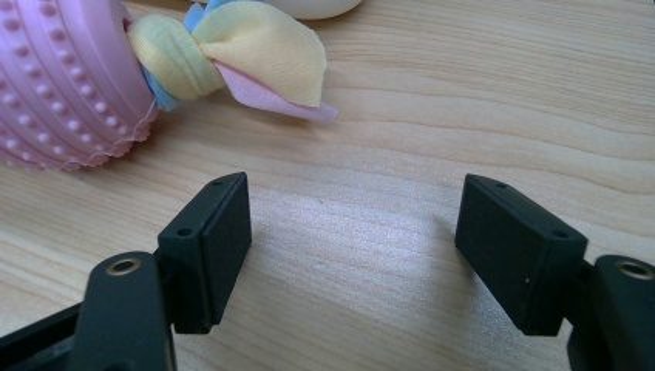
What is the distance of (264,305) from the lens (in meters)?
0.096

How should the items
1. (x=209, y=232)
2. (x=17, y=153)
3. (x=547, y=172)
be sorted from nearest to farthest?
(x=209, y=232) < (x=17, y=153) < (x=547, y=172)

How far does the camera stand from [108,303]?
0.050 m

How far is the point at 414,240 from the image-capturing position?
105mm

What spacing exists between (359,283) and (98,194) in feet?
0.309

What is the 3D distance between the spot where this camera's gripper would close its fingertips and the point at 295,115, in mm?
36

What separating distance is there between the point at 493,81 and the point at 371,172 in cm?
6.8

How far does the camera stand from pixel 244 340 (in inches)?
3.63

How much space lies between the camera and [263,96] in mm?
109

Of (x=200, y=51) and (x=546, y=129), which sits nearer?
(x=200, y=51)

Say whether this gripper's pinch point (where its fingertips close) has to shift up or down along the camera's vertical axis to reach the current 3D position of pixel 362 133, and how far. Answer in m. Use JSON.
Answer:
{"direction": "up", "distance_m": 0.026}

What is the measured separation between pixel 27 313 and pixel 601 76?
21.9 cm

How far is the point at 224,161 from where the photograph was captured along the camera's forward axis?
121mm

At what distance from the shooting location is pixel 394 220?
0.108 m

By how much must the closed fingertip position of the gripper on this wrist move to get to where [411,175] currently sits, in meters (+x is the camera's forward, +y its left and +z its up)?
(0.004, -0.020, 0.010)

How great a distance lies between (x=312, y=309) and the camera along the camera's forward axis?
96 millimetres

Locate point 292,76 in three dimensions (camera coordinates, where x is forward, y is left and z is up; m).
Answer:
(0.105, 0.011, 0.034)

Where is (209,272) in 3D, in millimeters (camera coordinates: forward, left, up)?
(64, 23, -17)

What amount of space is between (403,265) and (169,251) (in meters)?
0.067

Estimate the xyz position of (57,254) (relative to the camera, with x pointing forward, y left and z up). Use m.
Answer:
(0.105, 0.085, -0.022)

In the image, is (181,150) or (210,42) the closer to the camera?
(210,42)

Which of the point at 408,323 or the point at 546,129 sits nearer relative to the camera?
the point at 408,323

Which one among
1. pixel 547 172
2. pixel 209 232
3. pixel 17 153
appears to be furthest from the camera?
pixel 547 172

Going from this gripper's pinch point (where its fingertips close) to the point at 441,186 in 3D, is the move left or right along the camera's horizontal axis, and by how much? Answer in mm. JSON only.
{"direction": "right", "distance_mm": 30}

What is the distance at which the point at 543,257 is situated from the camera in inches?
2.43

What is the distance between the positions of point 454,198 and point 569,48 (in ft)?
0.318

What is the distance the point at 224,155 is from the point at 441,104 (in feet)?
0.278
